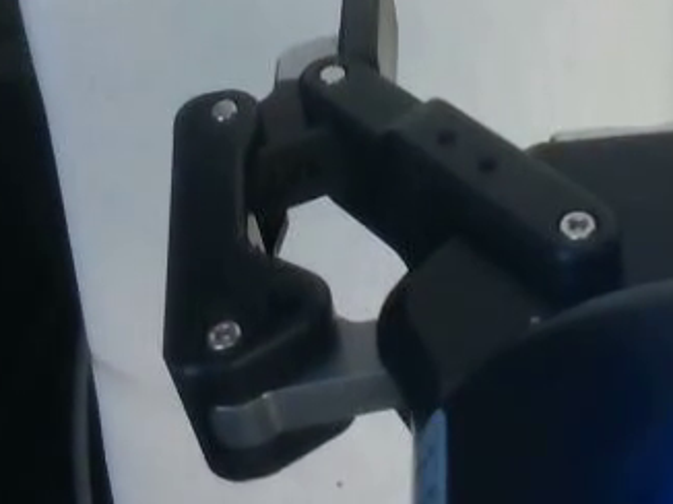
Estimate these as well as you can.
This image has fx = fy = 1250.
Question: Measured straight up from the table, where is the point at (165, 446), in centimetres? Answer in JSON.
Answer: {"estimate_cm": 0.0}

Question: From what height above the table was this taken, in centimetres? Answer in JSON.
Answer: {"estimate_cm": 38.1}

